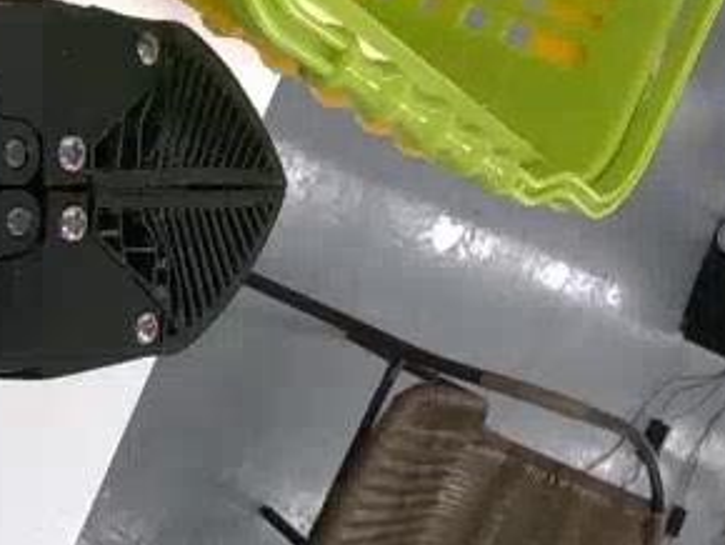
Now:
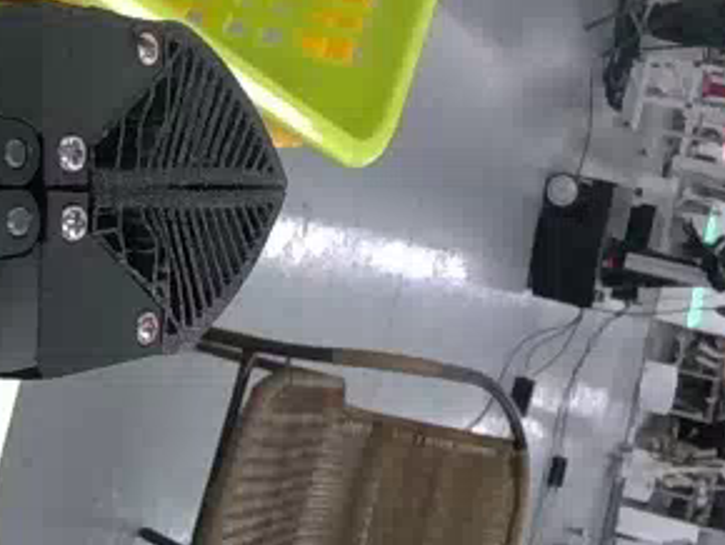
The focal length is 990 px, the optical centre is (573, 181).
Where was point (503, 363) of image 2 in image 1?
[642, 403]
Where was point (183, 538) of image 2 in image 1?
[301, 526]
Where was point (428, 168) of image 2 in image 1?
hidden
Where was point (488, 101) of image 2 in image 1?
[675, 134]
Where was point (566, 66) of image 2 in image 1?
out of view
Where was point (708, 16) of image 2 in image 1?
out of view
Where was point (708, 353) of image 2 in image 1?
out of view
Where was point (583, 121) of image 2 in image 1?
out of view
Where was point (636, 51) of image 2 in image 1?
out of view
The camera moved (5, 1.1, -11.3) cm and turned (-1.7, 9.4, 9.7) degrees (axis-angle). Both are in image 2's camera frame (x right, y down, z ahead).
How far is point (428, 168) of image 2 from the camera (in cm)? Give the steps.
Match in image 1: hidden, so can't triangulate
Estimated depth ~ 307.6 cm
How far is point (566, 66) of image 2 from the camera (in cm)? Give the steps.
Match in image 1: out of view, so can't triangulate
Estimated depth ~ 448.3 cm
